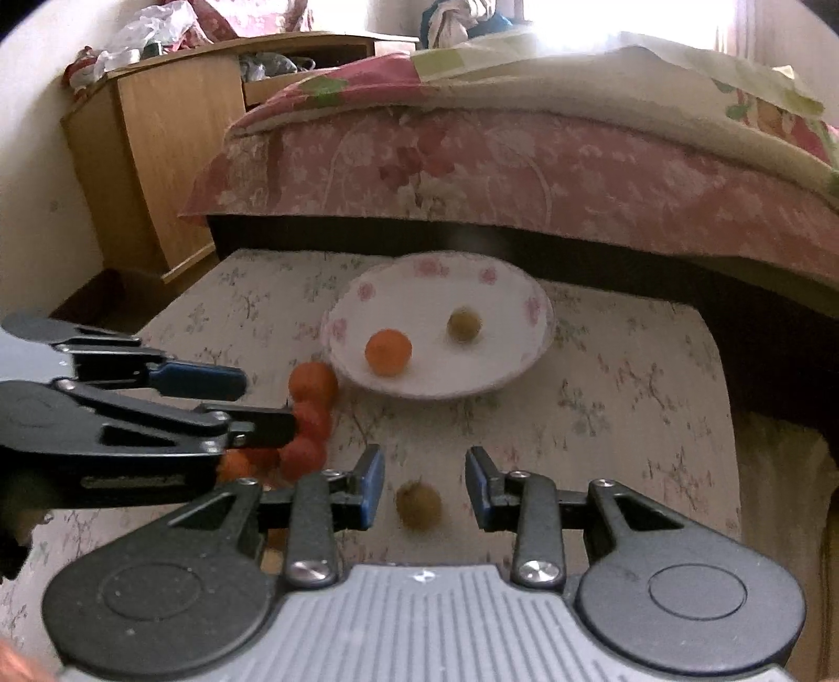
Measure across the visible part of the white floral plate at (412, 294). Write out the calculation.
Real size ≈ 17.6 cm
Edge pixels: (322, 325), (553, 325)
Apparent size = 553 − 322 = 231 px
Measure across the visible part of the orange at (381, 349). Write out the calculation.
Real size ≈ 3.2 cm
Edge pixels: (367, 342), (407, 363)
Apparent size = √((407 − 367)² + (363 − 342)²) = 45 px
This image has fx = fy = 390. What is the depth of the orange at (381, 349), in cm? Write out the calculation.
Depth = focal length × real size ÷ apparent size = 390 × 3.2 ÷ 45 = 27.7 cm
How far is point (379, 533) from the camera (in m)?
0.208
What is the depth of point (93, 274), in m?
0.870
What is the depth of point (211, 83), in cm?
64.7
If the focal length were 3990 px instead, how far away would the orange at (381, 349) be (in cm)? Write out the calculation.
Depth = focal length × real size ÷ apparent size = 3990 × 3.2 ÷ 45 = 283.7 cm
